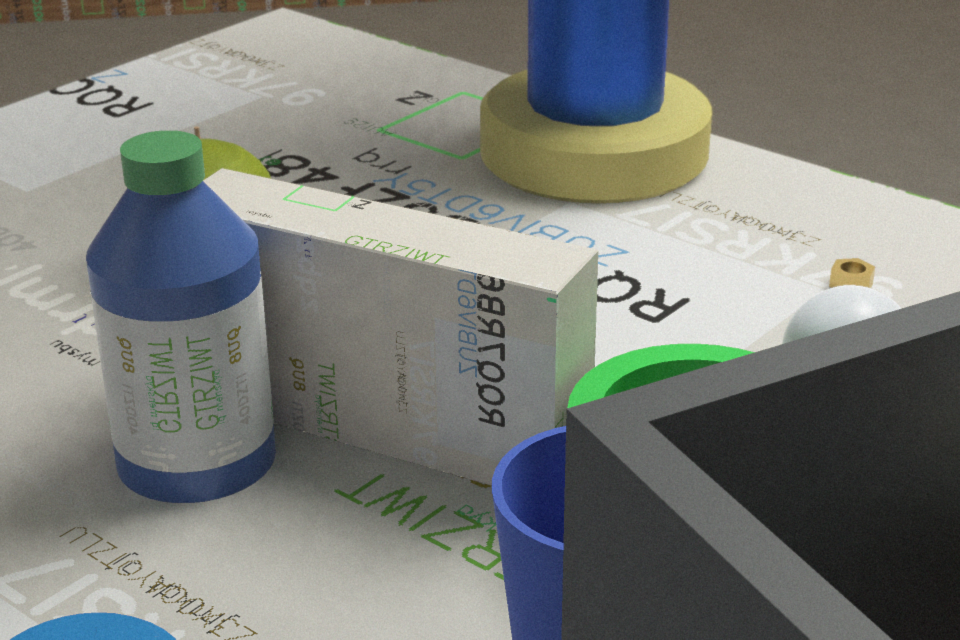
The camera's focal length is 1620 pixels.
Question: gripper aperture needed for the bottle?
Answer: 6.4 cm.

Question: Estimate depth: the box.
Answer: 63.0 cm.

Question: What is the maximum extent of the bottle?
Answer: 14.7 cm.

